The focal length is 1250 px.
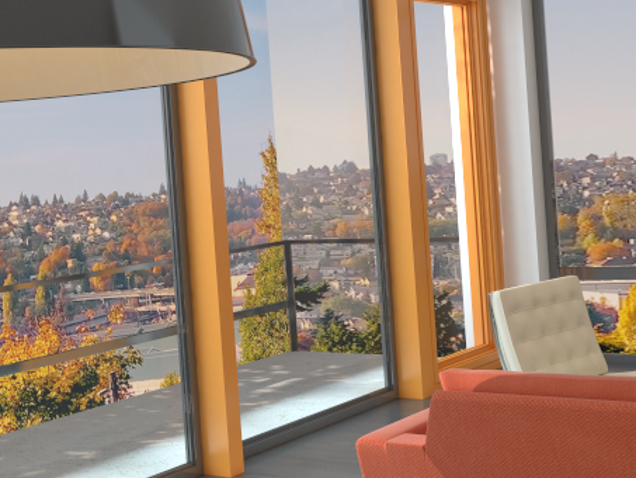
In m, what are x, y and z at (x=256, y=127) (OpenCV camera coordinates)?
(-0.33, -0.60, 6.63)

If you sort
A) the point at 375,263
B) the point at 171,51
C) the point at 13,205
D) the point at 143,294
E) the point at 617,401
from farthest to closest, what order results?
the point at 375,263, the point at 143,294, the point at 13,205, the point at 617,401, the point at 171,51

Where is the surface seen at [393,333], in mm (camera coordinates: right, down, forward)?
(460, 579, 7746)

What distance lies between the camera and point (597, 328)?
28.4ft

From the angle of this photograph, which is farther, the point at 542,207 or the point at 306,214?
the point at 542,207

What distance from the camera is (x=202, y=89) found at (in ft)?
19.5

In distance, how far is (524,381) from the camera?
12.1 feet

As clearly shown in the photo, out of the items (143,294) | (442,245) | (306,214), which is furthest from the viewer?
(442,245)

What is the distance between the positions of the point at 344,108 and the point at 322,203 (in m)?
0.62

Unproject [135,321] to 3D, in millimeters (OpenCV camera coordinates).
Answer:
(-853, 383, 5788)

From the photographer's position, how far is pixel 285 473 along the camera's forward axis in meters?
6.10

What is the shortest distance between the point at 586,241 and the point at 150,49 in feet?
25.3

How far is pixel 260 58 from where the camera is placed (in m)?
6.67

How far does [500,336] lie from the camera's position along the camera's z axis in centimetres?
595

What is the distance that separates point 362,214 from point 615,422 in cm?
416

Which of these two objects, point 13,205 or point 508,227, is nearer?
point 13,205

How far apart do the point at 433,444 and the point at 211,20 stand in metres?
3.05

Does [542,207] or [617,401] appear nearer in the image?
[617,401]

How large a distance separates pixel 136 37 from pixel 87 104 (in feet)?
15.9

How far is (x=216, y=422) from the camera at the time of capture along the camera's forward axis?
6.08m

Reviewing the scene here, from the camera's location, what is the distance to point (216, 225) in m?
6.01

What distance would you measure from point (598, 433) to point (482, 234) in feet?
17.0

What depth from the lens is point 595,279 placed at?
860 cm
